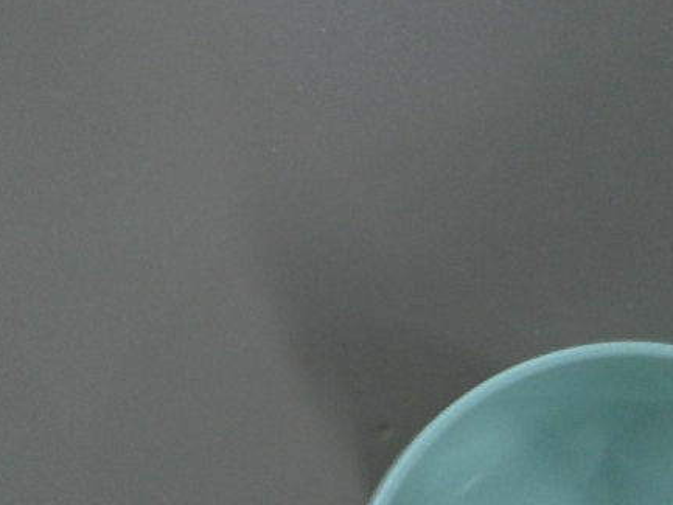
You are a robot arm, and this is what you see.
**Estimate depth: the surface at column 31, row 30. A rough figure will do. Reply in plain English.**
The depth is 213 millimeters.

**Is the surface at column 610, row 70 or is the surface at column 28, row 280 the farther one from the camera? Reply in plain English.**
I think the surface at column 610, row 70.

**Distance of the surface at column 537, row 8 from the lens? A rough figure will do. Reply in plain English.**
Roughly 238 millimeters.

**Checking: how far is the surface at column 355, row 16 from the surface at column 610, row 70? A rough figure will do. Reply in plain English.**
Best guess: 83 millimeters.

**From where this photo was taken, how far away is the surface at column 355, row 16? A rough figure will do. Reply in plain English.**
Its depth is about 229 millimeters.

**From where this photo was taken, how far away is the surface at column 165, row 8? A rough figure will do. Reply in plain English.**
I'd say 220 millimeters.

